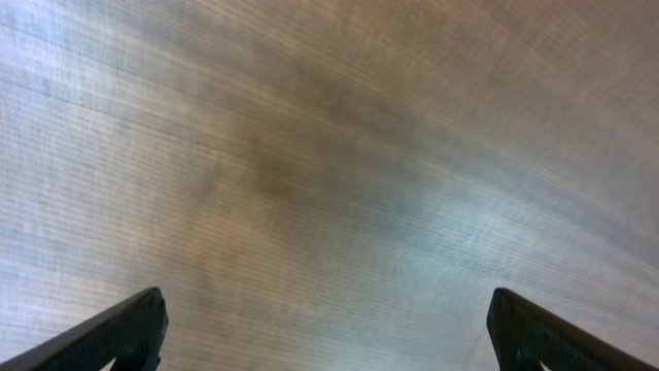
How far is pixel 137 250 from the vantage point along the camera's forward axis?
0.117 m

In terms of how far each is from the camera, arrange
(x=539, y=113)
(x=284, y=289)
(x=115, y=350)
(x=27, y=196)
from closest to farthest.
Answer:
(x=115, y=350), (x=27, y=196), (x=284, y=289), (x=539, y=113)

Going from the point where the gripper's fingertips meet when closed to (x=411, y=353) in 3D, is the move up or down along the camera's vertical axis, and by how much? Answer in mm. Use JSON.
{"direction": "down", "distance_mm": 52}

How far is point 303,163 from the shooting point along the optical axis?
13.0cm

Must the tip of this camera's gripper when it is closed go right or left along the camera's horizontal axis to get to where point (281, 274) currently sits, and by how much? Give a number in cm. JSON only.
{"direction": "left", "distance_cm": 1.9}

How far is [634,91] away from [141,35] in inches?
9.48

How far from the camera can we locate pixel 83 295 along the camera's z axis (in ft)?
0.375

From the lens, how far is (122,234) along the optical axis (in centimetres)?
11.4

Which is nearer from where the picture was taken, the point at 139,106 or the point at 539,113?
the point at 139,106

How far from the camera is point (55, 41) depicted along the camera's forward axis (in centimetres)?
9.7

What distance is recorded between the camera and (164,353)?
0.128 meters

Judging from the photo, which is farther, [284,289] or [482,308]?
[482,308]

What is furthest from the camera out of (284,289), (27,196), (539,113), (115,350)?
(539,113)

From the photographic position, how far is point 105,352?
7.0 centimetres

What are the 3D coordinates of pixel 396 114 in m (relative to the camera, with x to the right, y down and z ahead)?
(0.028, -0.030, 0.139)

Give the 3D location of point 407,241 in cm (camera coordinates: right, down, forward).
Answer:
(3.5, 2.5, 15.4)

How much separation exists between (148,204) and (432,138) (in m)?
0.116

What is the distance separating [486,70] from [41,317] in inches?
7.72

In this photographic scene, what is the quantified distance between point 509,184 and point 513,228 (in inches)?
0.98

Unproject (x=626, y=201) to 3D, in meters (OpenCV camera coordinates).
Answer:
(0.181, 0.009, 0.202)

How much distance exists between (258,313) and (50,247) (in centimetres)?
7.6

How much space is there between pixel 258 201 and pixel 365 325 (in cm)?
7.9

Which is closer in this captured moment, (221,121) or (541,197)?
(221,121)

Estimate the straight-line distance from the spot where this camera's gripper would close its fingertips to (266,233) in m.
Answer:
0.046

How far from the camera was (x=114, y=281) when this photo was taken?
0.383ft

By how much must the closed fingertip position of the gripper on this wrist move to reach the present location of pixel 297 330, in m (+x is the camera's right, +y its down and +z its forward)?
(-0.013, 0.029, 0.050)

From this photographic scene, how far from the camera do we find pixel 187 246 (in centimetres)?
12.2
